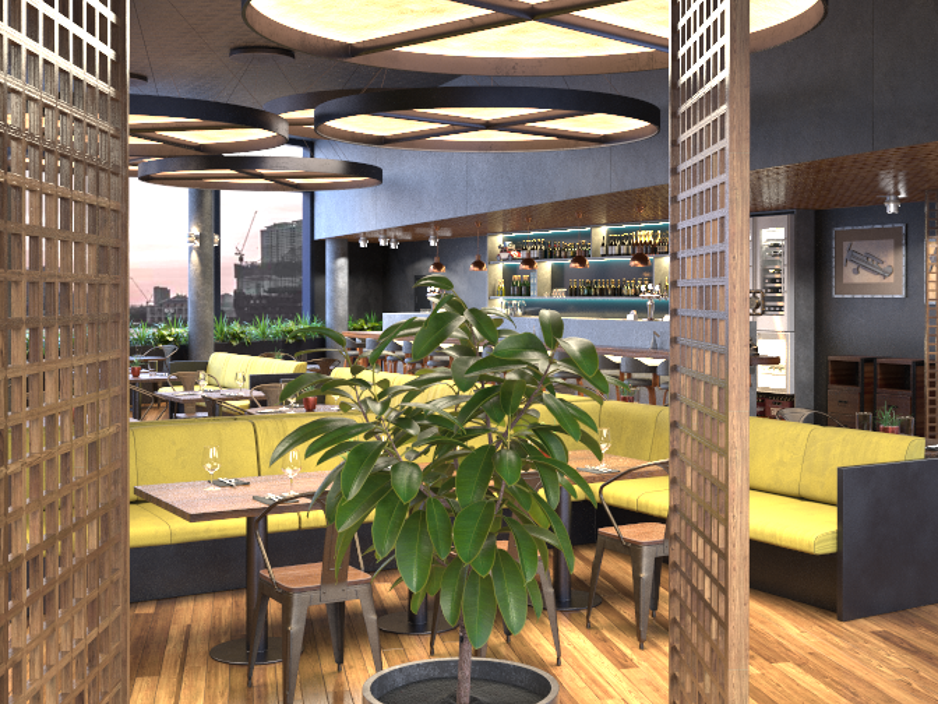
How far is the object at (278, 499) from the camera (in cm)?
566.1
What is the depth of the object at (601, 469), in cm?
661.0
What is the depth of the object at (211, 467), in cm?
597.3
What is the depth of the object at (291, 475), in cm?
582.6
